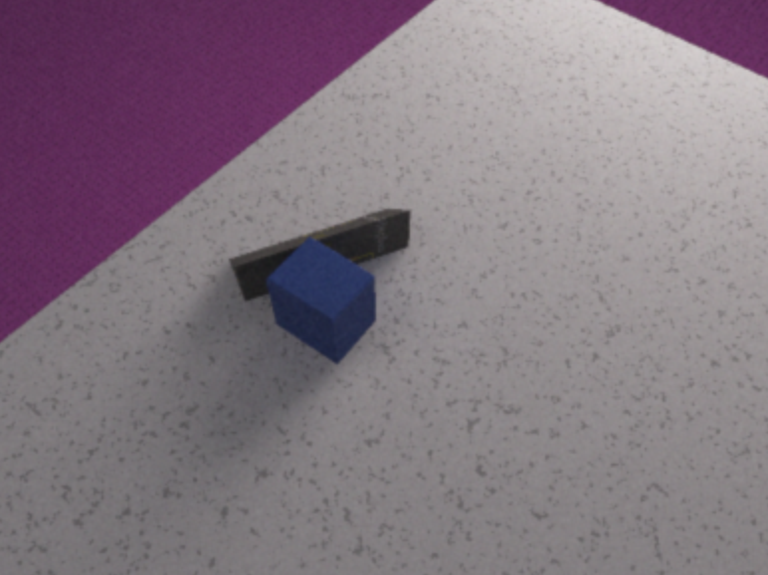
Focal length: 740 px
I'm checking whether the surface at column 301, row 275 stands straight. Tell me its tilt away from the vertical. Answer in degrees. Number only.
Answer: 90
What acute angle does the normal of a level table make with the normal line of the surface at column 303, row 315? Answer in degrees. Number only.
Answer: 89
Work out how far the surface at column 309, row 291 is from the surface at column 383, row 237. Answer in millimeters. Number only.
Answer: 93
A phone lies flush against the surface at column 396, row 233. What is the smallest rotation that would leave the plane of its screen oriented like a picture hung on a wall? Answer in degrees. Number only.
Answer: 0
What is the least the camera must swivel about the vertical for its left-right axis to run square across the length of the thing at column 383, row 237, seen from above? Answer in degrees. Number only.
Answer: 67
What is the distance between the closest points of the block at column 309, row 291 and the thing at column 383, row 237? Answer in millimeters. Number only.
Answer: 5
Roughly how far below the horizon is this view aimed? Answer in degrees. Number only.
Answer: 55
